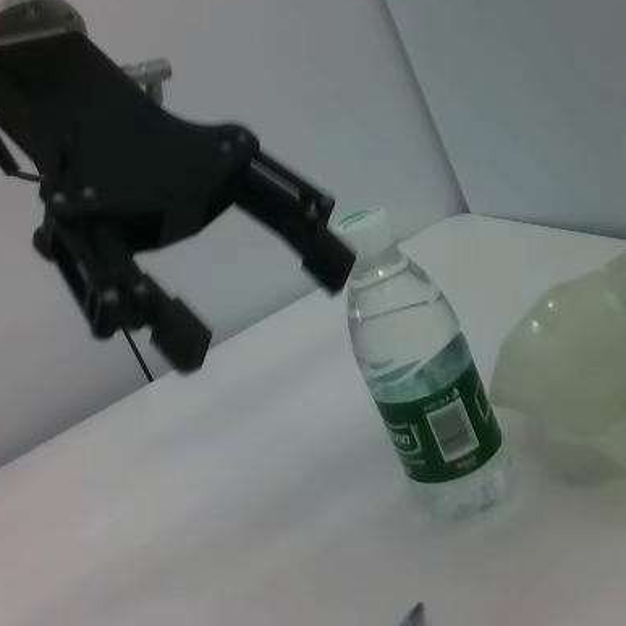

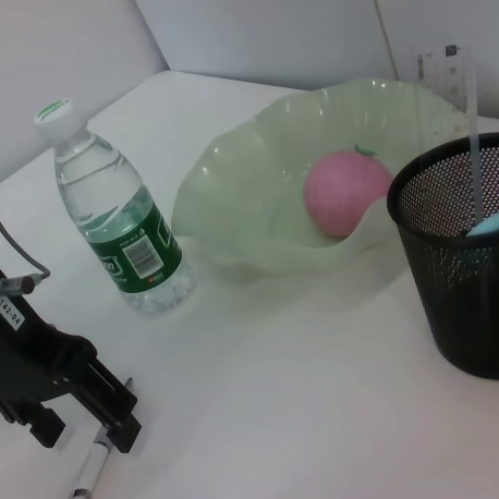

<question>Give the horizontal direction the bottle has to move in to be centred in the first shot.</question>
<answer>Left.</answer>
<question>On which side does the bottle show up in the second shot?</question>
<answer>Left.</answer>
